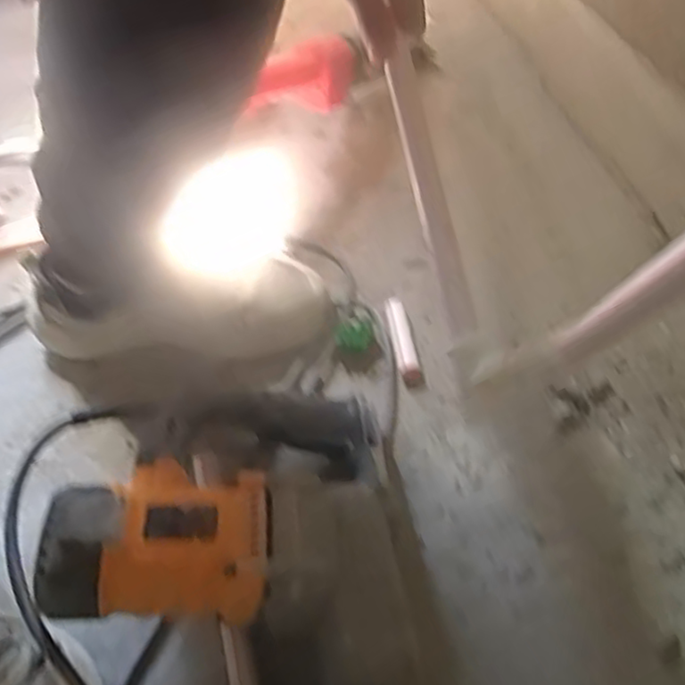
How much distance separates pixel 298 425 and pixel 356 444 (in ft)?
0.17

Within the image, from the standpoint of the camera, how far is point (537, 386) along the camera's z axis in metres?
0.58

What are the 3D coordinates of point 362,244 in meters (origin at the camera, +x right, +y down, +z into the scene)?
(0.025, -0.110, 0.736)

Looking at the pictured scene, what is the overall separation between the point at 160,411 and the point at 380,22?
13.05 inches

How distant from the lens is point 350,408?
0.55 metres

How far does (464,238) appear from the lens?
696 mm

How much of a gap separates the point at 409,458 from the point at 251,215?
63.1 centimetres

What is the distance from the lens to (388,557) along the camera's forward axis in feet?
1.51

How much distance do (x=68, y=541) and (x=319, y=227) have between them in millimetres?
456

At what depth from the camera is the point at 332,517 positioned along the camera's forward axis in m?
0.46

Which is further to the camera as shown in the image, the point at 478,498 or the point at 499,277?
the point at 499,277

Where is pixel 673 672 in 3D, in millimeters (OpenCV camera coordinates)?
(234, 233, 439)

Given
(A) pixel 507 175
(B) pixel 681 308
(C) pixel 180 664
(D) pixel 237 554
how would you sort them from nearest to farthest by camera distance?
1. (D) pixel 237 554
2. (C) pixel 180 664
3. (B) pixel 681 308
4. (A) pixel 507 175

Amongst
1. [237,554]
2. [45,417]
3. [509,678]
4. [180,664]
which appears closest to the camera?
[237,554]

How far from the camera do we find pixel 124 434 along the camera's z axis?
622mm

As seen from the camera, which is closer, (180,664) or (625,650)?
(625,650)

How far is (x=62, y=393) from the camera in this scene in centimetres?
66.9

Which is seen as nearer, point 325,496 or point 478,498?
point 325,496

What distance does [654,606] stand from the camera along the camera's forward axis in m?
0.46

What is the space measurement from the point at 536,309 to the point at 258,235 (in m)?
0.57

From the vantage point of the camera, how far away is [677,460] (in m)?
0.52

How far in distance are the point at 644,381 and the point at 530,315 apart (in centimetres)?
12.6

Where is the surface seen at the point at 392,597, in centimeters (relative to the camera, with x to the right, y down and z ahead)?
(3.5, 17.2, 43.8)
